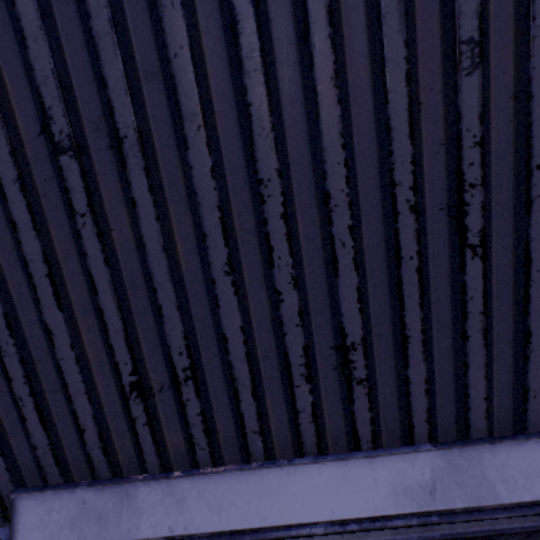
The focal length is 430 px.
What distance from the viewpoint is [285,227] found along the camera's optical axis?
74.8 inches

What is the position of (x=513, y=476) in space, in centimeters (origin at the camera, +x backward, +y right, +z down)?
(-208, 118, 100)

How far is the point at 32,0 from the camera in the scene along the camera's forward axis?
168 centimetres

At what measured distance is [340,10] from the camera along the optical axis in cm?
169

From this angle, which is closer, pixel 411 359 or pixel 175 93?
pixel 175 93

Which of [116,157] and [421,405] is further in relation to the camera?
[421,405]

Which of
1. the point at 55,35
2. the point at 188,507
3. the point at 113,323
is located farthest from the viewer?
the point at 188,507

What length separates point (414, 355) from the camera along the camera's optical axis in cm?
205

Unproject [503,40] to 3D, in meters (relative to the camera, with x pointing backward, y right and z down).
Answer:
(-1.71, 0.91, -0.90)

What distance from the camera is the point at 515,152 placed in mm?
1821

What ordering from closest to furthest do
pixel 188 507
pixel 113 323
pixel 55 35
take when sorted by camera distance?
pixel 55 35
pixel 113 323
pixel 188 507

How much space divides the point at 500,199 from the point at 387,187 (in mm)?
496

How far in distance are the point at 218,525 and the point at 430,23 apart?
2.46 meters

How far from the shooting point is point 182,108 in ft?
5.82

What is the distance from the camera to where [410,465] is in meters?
2.14

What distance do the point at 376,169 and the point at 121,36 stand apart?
3.84 ft

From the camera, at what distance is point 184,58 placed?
172 cm

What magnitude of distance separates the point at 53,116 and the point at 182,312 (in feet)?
3.29

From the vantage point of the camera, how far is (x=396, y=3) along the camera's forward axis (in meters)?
1.66

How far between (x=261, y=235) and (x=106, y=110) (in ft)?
2.73

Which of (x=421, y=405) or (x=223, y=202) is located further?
(x=421, y=405)

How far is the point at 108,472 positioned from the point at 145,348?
2.49ft

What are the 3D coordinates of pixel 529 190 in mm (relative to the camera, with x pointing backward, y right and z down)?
(-1834, 1096, -336)
